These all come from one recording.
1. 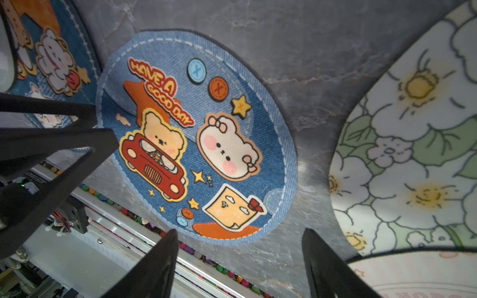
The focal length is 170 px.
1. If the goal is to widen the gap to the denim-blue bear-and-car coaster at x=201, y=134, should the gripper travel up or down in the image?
down
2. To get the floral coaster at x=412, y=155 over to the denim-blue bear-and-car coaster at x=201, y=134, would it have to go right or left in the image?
left
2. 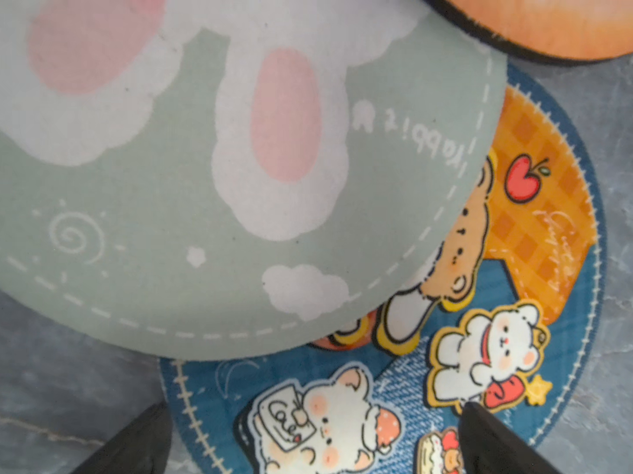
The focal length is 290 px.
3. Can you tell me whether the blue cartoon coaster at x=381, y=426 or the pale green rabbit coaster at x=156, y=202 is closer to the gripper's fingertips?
the blue cartoon coaster
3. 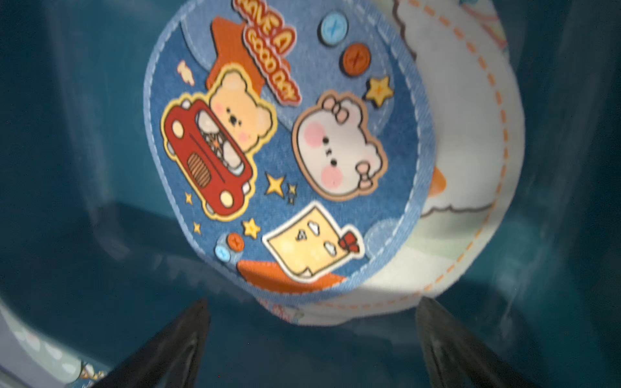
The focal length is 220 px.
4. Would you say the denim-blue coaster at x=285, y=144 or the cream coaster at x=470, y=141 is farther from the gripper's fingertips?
the cream coaster
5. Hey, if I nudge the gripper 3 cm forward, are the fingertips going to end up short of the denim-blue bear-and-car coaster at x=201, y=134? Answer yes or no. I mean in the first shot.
yes
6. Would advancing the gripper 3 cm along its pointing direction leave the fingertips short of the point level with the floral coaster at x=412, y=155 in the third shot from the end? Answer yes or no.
no
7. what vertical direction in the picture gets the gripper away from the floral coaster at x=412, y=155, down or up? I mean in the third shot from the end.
down
